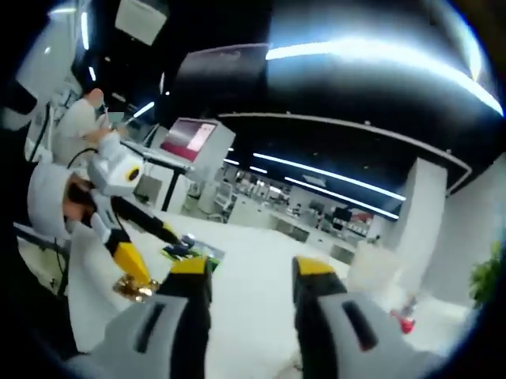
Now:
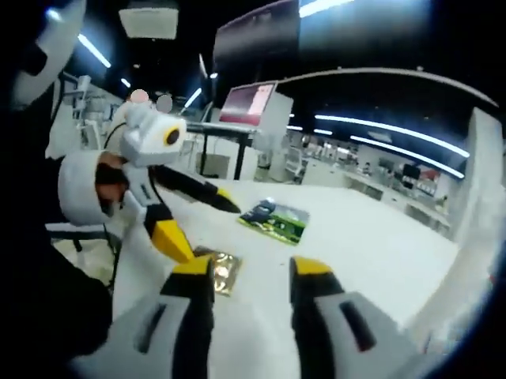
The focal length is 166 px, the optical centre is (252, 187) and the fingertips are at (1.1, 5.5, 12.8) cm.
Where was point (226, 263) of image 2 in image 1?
[151, 287]
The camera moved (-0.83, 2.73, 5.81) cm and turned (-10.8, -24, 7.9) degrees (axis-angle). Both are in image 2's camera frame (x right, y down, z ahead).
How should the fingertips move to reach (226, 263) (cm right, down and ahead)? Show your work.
Same point in image 1: (151, 287)
Lens distortion: too large to triangulate
Depth by eye ≈ 18.7 cm
Right of the camera ≈ -3.2 cm
Down from the camera ≈ 9.4 cm
Offset = (right, down, depth) − fingertips = (-3.2, 9.4, 18.7) − (1.1, 5.5, 12.8) = (-4.3, 3.9, 5.9) cm
Is that point where the fingertips would close? no
